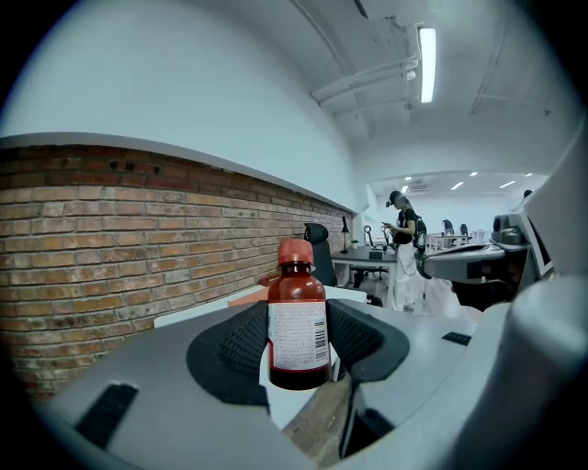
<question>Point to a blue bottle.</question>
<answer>not visible</answer>
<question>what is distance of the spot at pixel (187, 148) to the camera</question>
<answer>approx. 0.401 m</answer>
